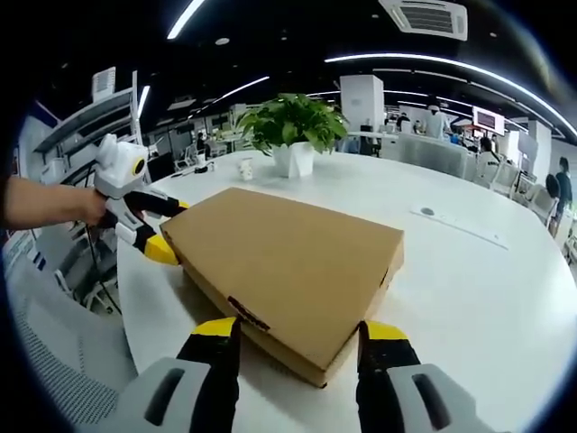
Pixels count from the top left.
[request] Find how much deeper pixel x=431, y=271 is than pixel x=353, y=234 in this image.
Options: 68 mm | 33 mm
[reply] 68 mm
[request] What distance separates pixel x=281, y=268 from the camera?
Options: 29 mm | 139 mm | 64 mm | 13 mm
[reply] 139 mm
[request] Pixel x=393, y=299 nearer to the lens than pixel x=280, y=132?
Options: Yes | No
[reply] Yes
[request] Could you estimate how far pixel x=278, y=189 is from the camera?
Options: 395 mm | 569 mm
[reply] 569 mm
[request] What's the depth of pixel x=161, y=292 in this frame?
Options: 169 mm | 120 mm | 238 mm | 85 mm
[reply] 238 mm
[request] How far off is pixel x=161, y=292 from pixel x=353, y=234?
Options: 293 mm | 488 mm
[reply] 293 mm
